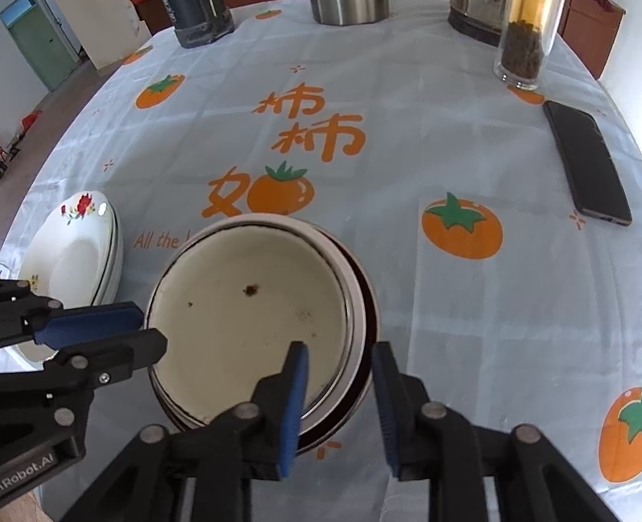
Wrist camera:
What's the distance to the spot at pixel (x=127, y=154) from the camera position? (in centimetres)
33.9 cm
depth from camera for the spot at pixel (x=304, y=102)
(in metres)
0.310 m
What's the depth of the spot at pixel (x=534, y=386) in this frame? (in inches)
6.3 in
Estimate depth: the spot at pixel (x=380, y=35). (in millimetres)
370 mm
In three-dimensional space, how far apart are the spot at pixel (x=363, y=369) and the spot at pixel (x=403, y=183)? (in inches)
6.5 in
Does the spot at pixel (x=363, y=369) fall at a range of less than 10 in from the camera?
yes
